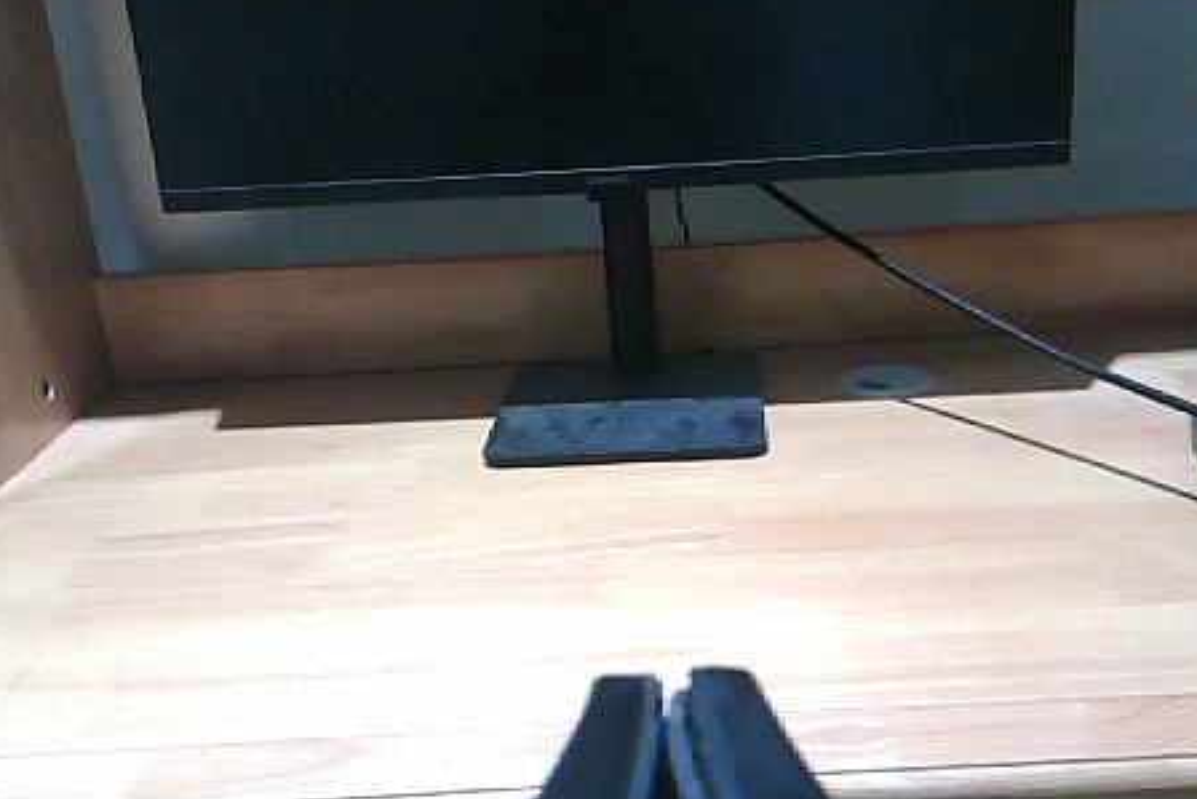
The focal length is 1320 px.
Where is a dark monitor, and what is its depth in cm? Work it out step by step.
Position in the image: (589, 4)
Edge pixels: (156, 150), (1067, 150)
Size in pixels = 1067 - 156 = 911 px
Physical size: about 53.5 cm
Distance = focal length * physical size / size in pixels = 1320 * 53.5 / 911 = 77.5 cm
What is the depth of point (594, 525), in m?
0.719
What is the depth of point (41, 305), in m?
0.892
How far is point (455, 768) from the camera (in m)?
0.520
